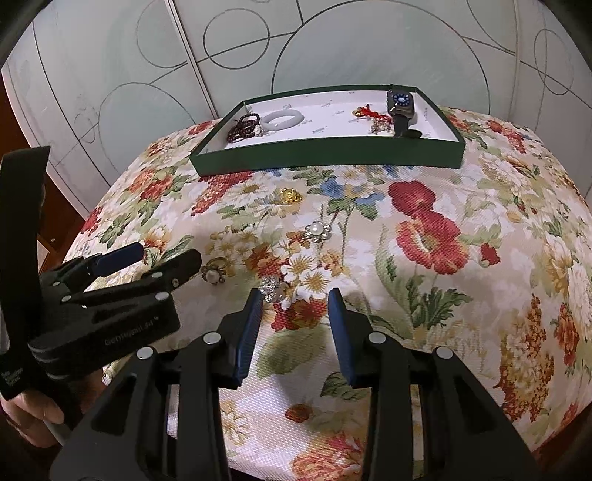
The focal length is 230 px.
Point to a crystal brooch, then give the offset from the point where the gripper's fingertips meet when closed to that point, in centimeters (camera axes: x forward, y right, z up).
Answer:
(271, 289), offset (2.1, -1.7, 0.3)

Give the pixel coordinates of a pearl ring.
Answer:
[214,275]

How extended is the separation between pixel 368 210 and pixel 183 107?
549 mm

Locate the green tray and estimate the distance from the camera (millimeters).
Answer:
[326,158], 232 millimeters

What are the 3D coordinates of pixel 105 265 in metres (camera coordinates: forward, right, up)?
(0.142, -0.161, -0.023)

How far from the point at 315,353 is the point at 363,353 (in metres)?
0.063

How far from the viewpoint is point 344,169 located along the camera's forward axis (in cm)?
23.1

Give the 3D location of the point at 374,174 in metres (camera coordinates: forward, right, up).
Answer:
(0.217, 0.081, 0.066)

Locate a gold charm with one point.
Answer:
(291, 195)

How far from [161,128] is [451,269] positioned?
71.8 cm

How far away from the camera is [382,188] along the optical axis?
0.665ft

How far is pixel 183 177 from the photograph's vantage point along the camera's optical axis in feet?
0.982

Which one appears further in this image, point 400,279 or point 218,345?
point 400,279

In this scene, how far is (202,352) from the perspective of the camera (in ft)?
0.227

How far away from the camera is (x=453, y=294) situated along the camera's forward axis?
0.416 feet

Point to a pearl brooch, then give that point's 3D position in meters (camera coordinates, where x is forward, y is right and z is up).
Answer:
[317, 229], at (0.180, 0.017, 0.007)

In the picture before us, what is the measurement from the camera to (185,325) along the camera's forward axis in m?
0.155

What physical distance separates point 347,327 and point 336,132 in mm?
267

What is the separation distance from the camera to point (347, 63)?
33.4cm

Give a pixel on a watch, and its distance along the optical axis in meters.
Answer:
(402, 107), 0.252 meters

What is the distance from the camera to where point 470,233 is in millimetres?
151

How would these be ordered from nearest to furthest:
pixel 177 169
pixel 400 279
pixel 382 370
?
pixel 382 370
pixel 400 279
pixel 177 169

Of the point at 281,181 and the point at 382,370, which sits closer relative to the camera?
the point at 382,370
